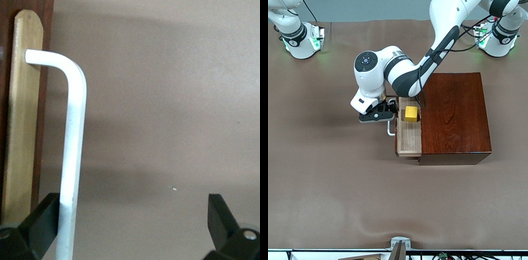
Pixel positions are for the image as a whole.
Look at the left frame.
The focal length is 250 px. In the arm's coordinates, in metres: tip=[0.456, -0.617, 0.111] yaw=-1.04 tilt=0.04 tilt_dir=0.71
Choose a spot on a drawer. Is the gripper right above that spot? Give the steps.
Drawer: at (21, 118)
Going straight down, the gripper lands at: (143, 162)
Offset right in the image: about -0.060 m
Offset up in the image: about 0.062 m
Image right, in the arm's axes = (cos(yaw), sin(yaw)) = (cos(-1.04), sin(-1.04)) = (0.506, -0.862)
Image up, in the arm's axes = (-sin(yaw), cos(yaw)) = (0.862, 0.506)
Move = offset right * image right + offset up * image up = -0.060 * (0.506, -0.862) + 0.062 * (0.862, 0.506) = (0.023, 0.083) m
Target = tip + move = (0.456, -0.617) + (0.023, 0.083) = (0.479, -0.534) m
Length of the move = sqrt(0.023^2 + 0.083^2) = 0.086 m
Lined up (within 0.02 m)? 0.086 >= 0.02, so no
